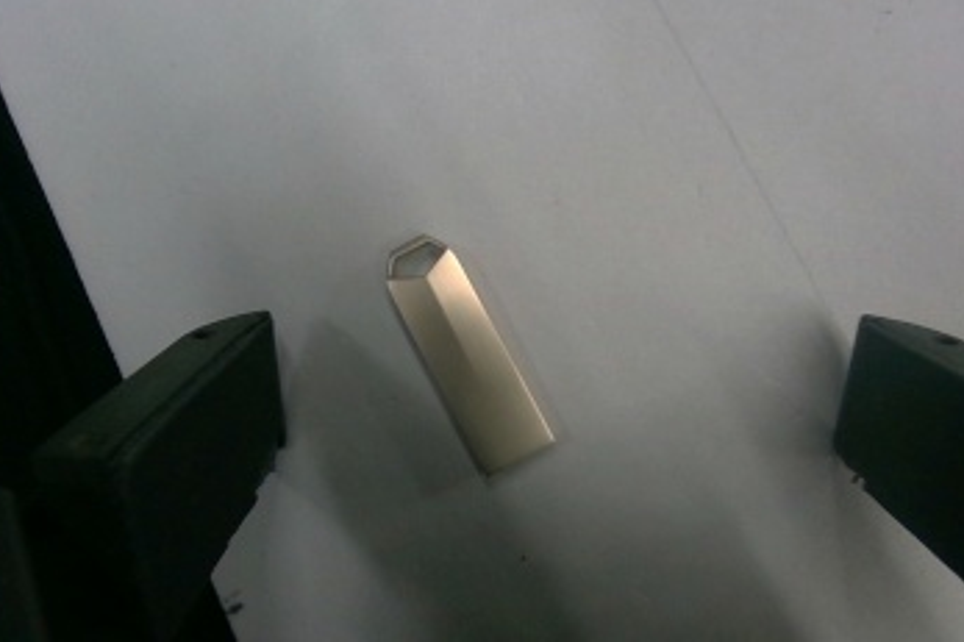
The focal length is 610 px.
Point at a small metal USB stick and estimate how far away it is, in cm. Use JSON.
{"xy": [470, 359], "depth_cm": 9.8}
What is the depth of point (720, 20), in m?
0.103
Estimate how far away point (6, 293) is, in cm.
13.7
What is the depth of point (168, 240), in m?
0.102
